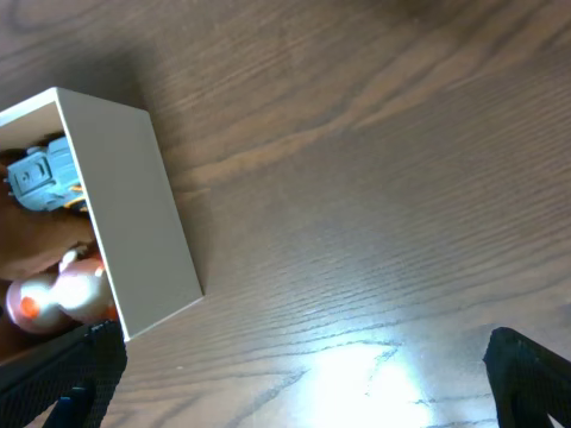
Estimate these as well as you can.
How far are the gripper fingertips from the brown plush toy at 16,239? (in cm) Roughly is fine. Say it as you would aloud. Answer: Thirty-three centimetres.
